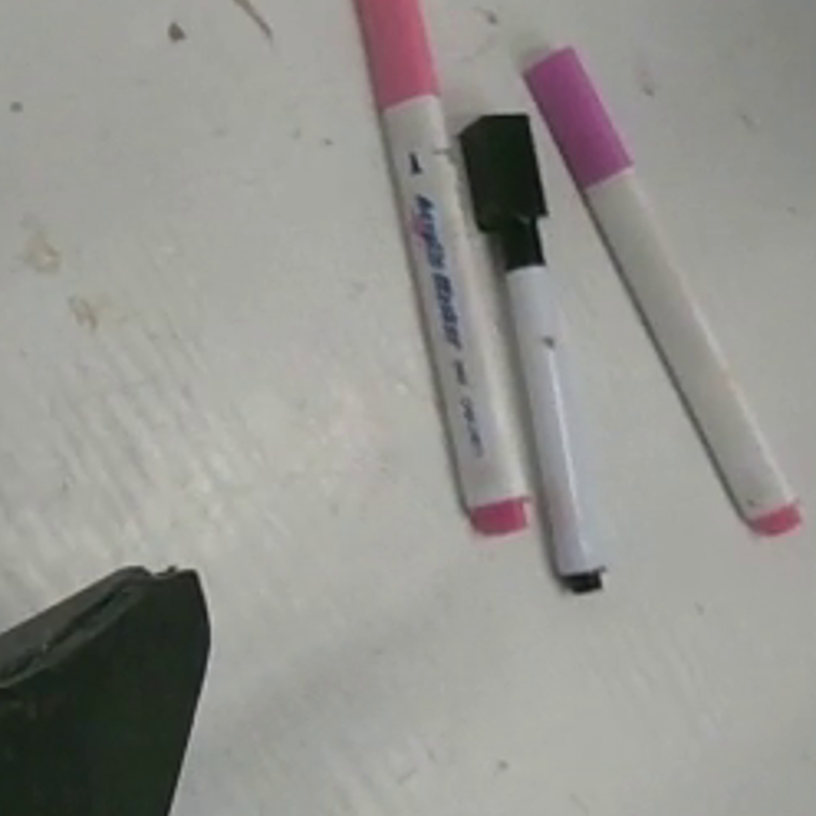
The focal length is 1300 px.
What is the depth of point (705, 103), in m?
0.318
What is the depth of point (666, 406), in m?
0.301
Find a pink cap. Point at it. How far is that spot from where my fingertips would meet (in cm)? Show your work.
Where the fingertips would meet: at (551, 601), depth ≈ 14.9 cm
Pink cap: at (561, 83), depth ≈ 29.0 cm
Ahead = object depth - fingertip depth = 29.0 - 14.9 = 14.1 cm
Right of the fingertips ≈ 0.2 cm
Down from the fingertips ≈ -9.9 cm
Total distance = √(ahead² + right² + down²) = √(14.1² + 0.2² + (-9.9)²) = 17.2 cm
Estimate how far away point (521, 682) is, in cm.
27.4
